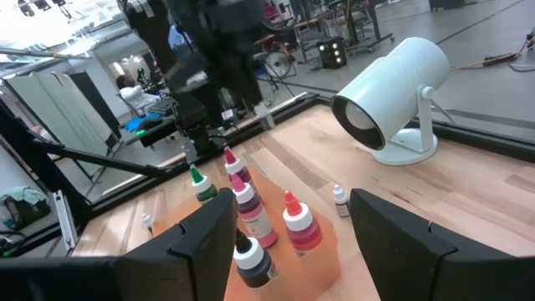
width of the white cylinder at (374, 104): 0.097 m.
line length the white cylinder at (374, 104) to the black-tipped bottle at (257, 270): 0.261 m.
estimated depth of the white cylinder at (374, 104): 0.369 m.
